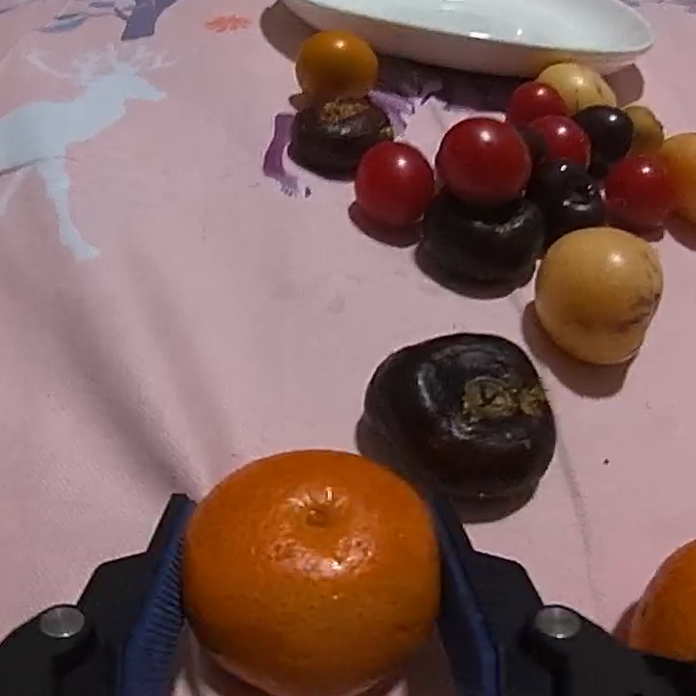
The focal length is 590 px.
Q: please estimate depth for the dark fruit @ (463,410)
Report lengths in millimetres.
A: 133 mm
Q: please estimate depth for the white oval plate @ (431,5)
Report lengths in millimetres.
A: 370 mm
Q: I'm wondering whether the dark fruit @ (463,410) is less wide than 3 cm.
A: nope
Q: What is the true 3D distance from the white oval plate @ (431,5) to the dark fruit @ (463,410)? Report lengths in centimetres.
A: 36.6 cm
